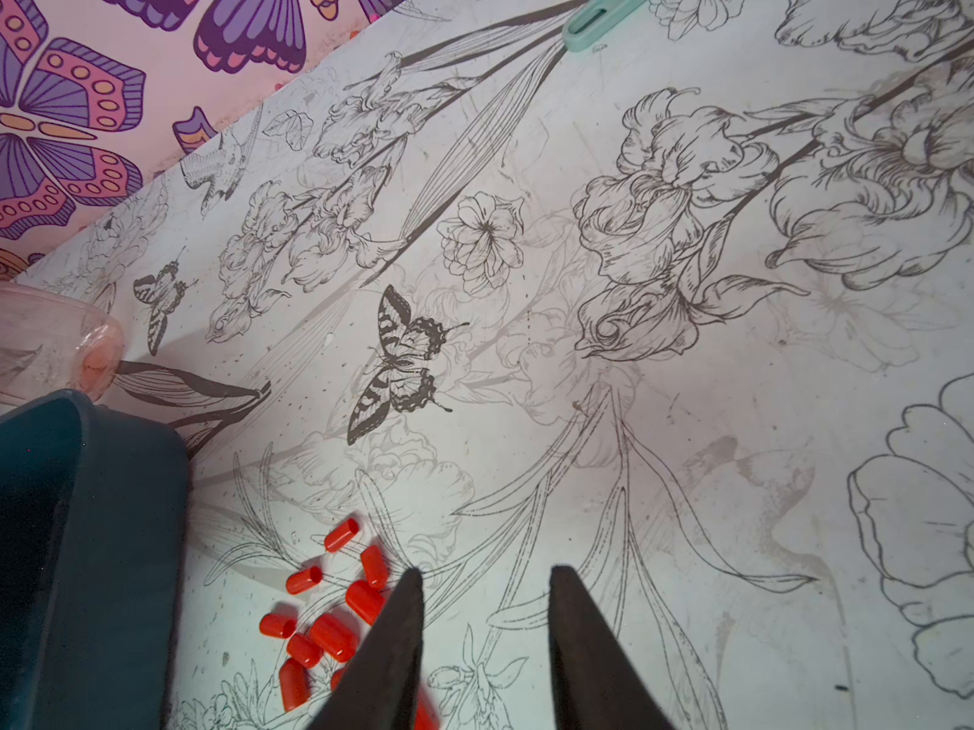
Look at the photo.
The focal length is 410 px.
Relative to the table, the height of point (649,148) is 0 mm.
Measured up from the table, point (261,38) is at 23 mm.
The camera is 187 mm above the table.
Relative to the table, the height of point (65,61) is 90 mm.
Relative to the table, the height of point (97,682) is 47 mm.
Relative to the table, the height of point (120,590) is 42 mm.
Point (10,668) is 19 mm above the table.
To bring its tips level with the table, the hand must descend 88 mm.
